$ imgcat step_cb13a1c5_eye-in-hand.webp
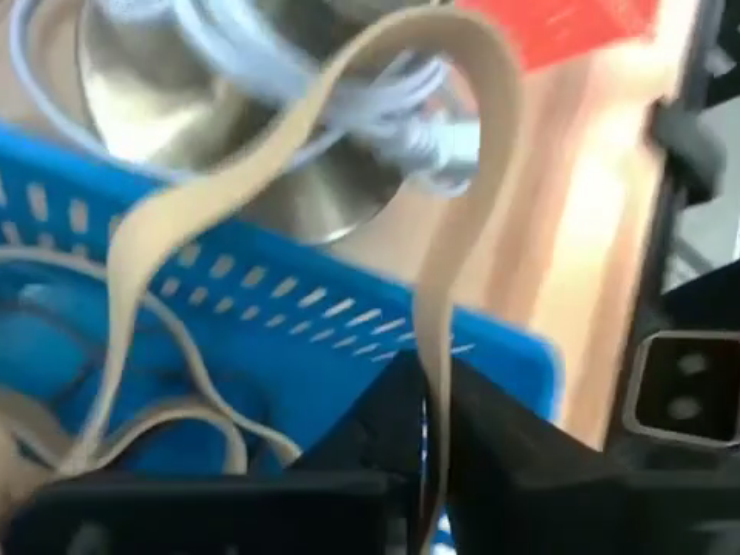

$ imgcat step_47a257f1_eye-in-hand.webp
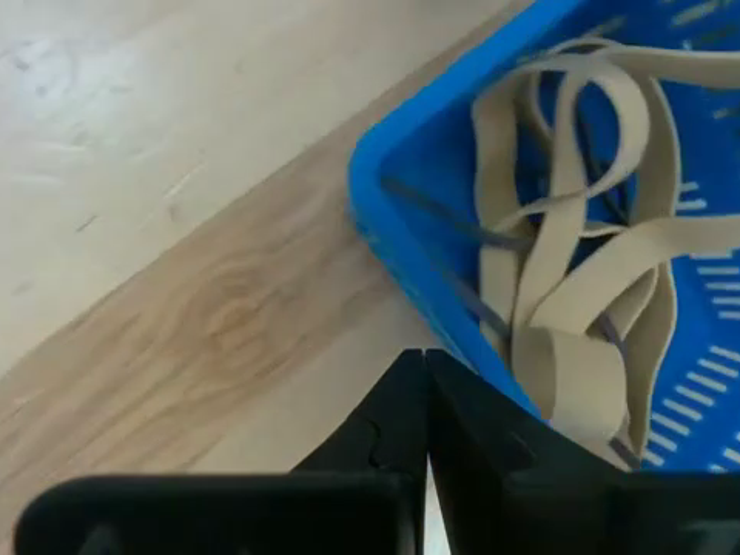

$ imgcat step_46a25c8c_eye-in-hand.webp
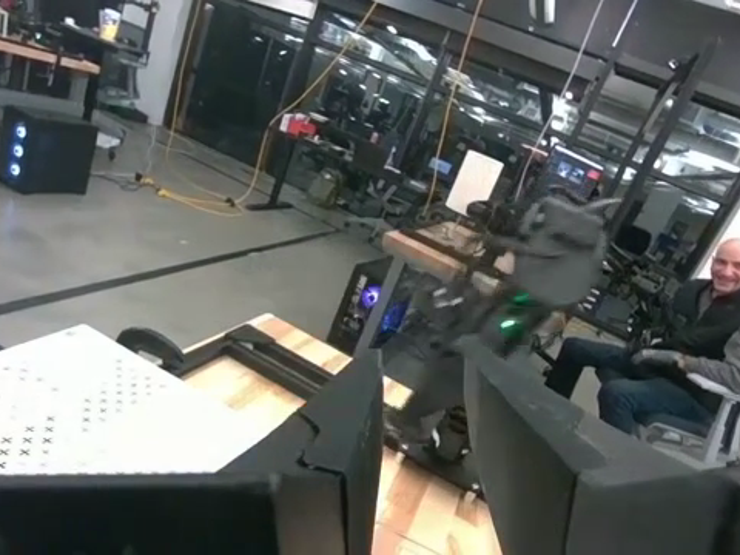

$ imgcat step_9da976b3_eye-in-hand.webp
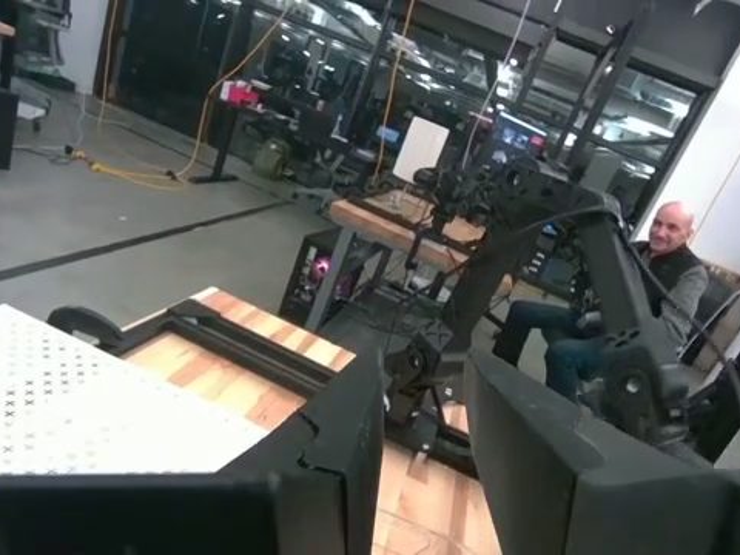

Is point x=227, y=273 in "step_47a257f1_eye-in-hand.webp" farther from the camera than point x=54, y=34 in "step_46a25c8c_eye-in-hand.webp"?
No.
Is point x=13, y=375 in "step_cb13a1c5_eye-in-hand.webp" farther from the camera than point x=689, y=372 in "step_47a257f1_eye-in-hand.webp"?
No.
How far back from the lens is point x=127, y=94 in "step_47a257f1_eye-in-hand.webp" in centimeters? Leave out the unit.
11.8
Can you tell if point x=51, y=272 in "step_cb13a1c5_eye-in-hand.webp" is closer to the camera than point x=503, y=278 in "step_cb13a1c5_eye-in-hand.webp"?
Yes.
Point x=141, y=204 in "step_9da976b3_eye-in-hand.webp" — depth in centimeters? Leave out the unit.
371.5
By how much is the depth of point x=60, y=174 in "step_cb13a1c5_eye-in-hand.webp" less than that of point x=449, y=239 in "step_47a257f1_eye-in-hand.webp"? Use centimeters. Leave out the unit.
5.4
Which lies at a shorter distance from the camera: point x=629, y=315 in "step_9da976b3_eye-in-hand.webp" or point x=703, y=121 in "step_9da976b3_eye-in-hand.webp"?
point x=629, y=315 in "step_9da976b3_eye-in-hand.webp"
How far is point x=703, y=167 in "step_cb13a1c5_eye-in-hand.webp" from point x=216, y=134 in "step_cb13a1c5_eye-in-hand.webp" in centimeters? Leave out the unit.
24.9
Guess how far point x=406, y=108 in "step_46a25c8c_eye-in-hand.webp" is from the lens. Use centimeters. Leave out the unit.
447.9
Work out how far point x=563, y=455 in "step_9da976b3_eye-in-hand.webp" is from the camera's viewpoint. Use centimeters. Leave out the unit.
6.1
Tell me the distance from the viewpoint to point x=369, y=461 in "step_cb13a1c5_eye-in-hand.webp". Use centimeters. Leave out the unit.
6.0
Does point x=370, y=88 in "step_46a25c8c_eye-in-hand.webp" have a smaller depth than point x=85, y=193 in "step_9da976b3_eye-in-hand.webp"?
No.
